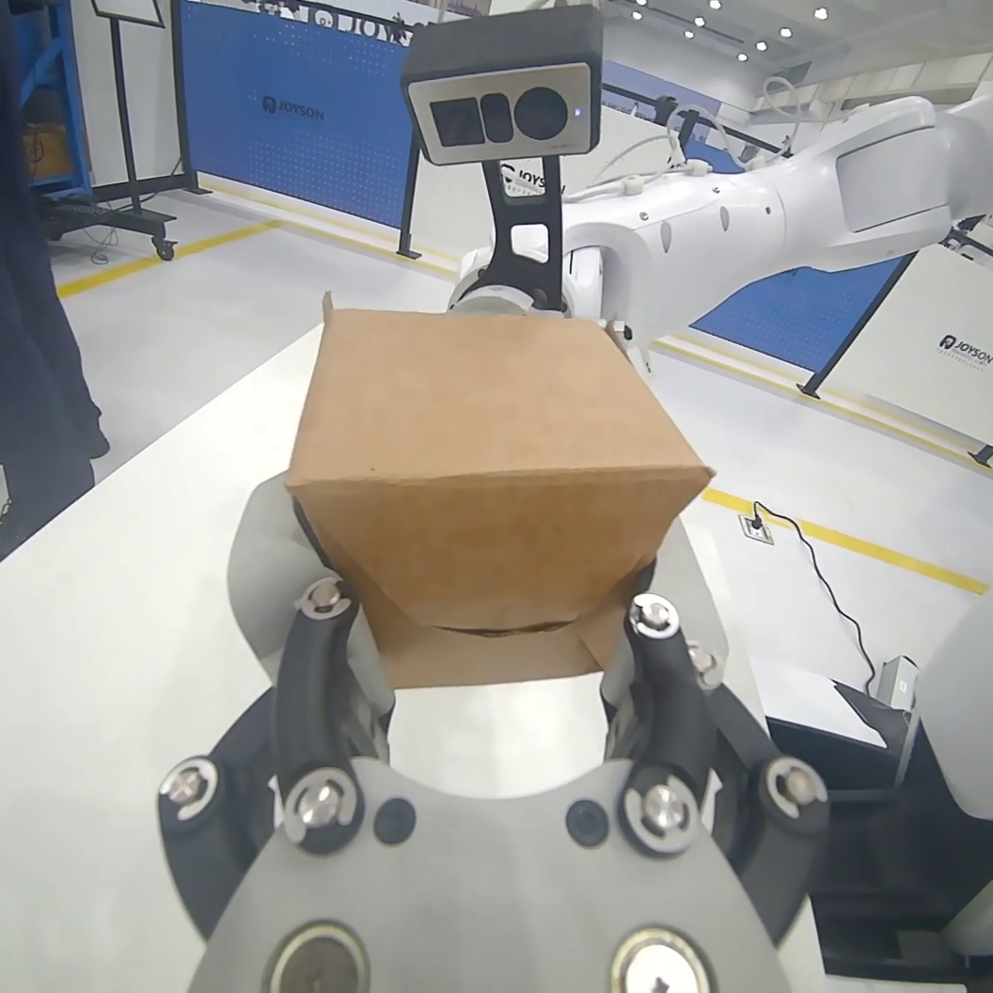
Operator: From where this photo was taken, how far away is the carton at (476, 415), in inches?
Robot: 3.6
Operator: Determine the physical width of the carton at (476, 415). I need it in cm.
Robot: 7.4
